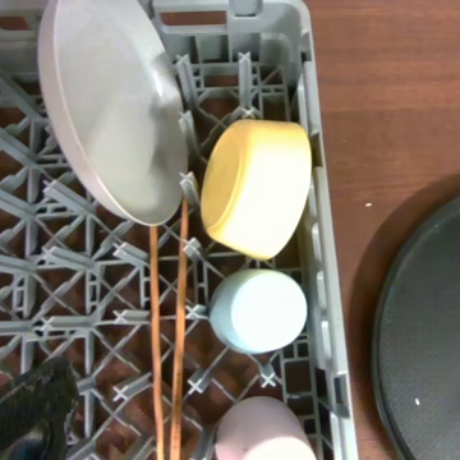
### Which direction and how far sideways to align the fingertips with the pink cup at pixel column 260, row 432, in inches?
0.6 in to the left

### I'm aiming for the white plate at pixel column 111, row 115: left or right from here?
Left

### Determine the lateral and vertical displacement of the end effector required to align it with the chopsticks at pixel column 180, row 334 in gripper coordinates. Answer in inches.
3.5 in to the left; 6.8 in down

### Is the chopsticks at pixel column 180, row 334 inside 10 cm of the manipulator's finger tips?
No

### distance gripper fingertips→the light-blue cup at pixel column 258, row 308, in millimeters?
207 mm

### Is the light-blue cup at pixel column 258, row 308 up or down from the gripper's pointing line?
Down

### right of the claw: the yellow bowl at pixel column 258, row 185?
No

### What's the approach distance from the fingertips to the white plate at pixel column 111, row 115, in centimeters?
26.7 cm

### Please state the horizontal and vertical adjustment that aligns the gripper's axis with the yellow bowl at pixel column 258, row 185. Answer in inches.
0.6 in to the left; 1.1 in down

